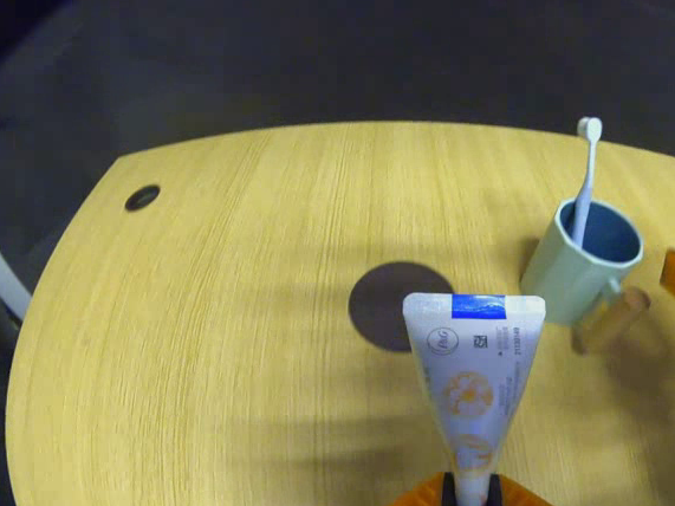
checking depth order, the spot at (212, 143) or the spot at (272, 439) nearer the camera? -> the spot at (272, 439)
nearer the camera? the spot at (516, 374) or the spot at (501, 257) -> the spot at (516, 374)
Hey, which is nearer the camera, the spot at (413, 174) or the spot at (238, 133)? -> the spot at (413, 174)
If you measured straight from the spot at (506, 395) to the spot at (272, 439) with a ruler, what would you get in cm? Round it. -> about 16 cm
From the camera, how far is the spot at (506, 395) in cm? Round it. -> about 10 cm
